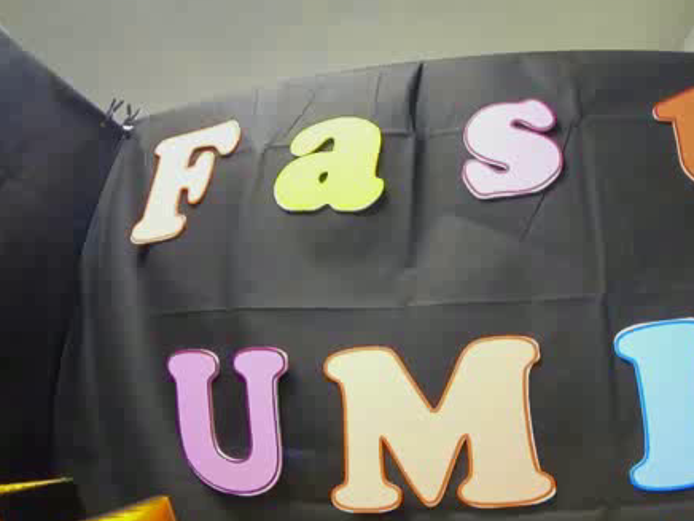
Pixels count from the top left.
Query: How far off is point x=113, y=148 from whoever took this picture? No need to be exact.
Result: Point x=113, y=148 is at a depth of 132cm.
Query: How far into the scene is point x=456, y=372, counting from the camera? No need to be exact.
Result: In camera coordinates, point x=456, y=372 has a depth of 76cm.
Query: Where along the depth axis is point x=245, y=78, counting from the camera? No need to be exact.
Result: The distance between the lens and point x=245, y=78 is 288cm.
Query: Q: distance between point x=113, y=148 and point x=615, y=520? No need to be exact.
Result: Measured in 3D, the distance from point x=113, y=148 to point x=615, y=520 is 148cm.
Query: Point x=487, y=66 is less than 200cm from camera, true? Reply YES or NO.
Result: YES
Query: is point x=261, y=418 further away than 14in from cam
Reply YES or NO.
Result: YES
